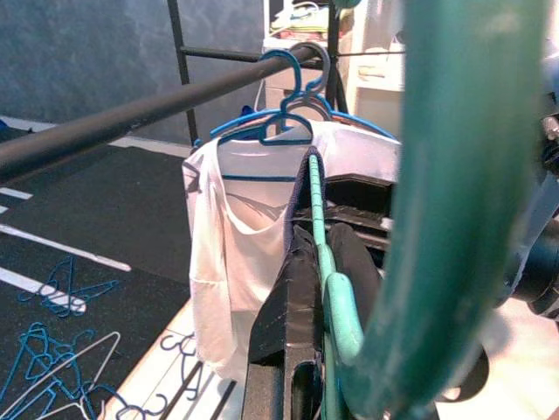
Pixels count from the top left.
Input: Estimate depth: the surface at (128,347).
Output: 98.6cm.
Input: The surface at (128,347) is how far from the surface at (203,150)?
Output: 75.8cm.
Input: Which is closer: the surface at (39,323), the surface at (521,193)?
Output: The surface at (521,193).
Input: how far the surface at (45,290) from the surface at (43,325)
Output: 14.3cm.
Input: How much further from the lens than the surface at (203,150) is the surface at (537,400)?
Output: 43.4cm.
